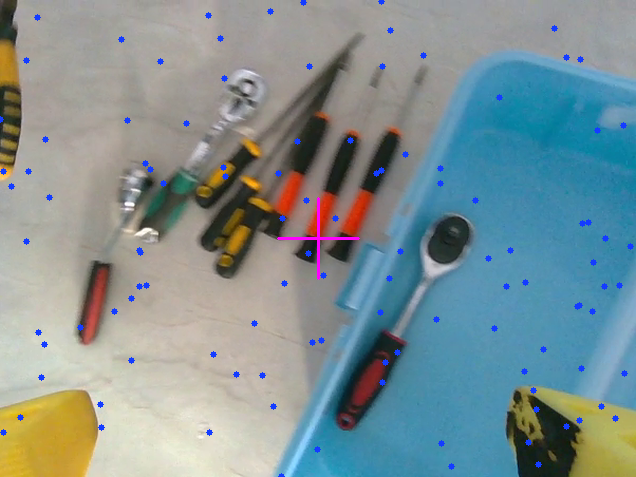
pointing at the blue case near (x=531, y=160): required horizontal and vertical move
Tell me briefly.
Slide 14.6 cm to the right and 1.2 cm up.

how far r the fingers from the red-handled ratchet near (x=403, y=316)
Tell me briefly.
Approximately 18.4 cm.

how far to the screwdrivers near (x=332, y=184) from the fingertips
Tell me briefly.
That's about 21.1 cm.

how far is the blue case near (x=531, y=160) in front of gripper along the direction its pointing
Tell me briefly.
That'd be 19.0 cm.

